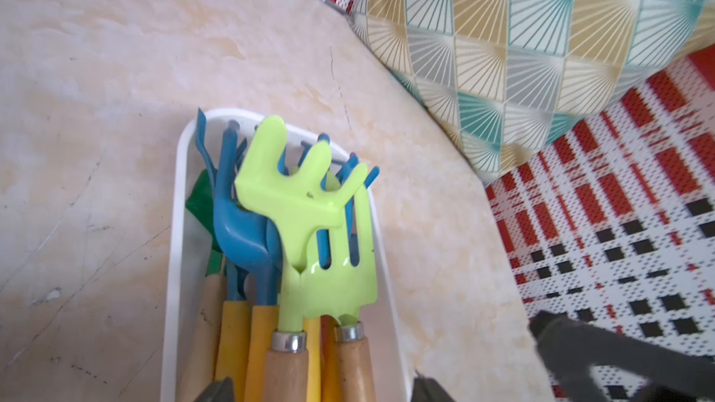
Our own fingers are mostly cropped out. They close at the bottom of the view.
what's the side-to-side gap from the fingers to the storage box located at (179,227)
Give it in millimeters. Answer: Something like 79mm left.
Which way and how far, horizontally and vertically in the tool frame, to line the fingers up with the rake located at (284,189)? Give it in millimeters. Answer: Go 21mm left and 36mm up.
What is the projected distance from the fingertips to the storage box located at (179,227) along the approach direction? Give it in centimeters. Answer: Still 8.1cm.
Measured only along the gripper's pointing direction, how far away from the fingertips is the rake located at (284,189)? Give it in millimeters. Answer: 90mm from the fingertips.
